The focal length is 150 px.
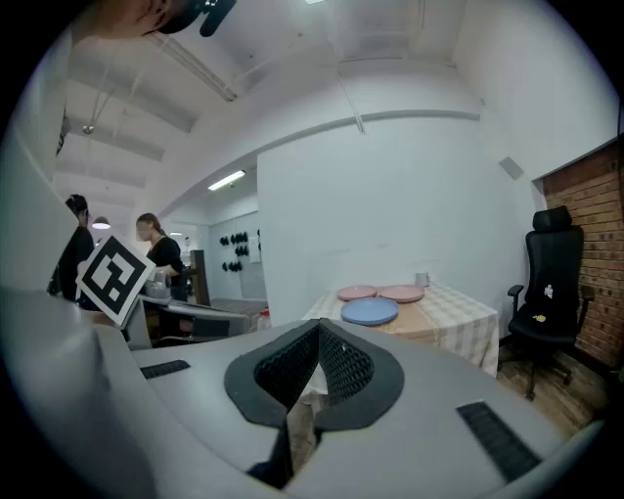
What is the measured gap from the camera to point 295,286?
1.184 meters

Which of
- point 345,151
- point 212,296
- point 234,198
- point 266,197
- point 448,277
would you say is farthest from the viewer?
point 212,296

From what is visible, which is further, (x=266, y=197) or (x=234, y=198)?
(x=234, y=198)

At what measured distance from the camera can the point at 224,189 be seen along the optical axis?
3868 mm

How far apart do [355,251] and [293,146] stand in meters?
1.108

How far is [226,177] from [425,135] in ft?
7.324

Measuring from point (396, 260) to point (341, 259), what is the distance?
1.273 feet

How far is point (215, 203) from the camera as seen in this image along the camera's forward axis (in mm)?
4049

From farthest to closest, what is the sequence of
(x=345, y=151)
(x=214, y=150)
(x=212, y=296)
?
(x=212, y=296)
(x=214, y=150)
(x=345, y=151)

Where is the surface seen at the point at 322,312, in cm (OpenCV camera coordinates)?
(4.9, 30.8, 68.7)

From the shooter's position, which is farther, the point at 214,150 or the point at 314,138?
the point at 214,150

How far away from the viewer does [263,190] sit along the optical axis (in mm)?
1309

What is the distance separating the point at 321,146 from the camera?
1.120 meters

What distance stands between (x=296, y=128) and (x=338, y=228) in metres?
1.027

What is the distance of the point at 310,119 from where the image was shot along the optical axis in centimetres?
109.9

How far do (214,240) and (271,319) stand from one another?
4221mm

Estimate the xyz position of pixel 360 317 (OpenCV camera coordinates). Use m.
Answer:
(0.195, 0.277, 0.553)

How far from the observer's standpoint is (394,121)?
2.984 ft

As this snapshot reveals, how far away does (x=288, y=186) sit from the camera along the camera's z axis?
1218 millimetres

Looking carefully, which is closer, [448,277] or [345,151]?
[448,277]

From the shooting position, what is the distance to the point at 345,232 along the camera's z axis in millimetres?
1056

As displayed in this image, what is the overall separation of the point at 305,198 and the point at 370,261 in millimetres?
704

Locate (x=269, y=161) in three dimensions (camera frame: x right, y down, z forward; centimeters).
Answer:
(-42.0, -85.5, 129.6)
